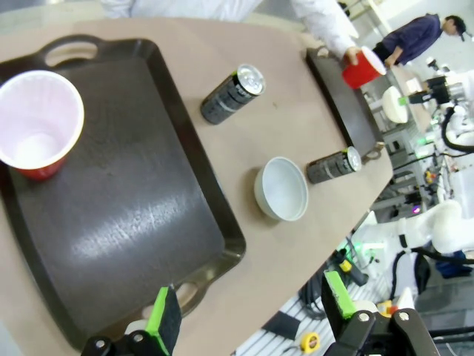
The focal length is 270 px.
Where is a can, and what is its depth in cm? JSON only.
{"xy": [244, 84], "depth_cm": 35.8}
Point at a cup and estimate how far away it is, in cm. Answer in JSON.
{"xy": [41, 107], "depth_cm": 23.1}
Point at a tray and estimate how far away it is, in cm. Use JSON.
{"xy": [134, 219], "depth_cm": 32.8}
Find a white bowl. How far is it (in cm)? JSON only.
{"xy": [280, 188], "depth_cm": 50.4}
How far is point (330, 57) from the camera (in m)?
0.855
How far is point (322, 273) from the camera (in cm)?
73.8
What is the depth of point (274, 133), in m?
0.547
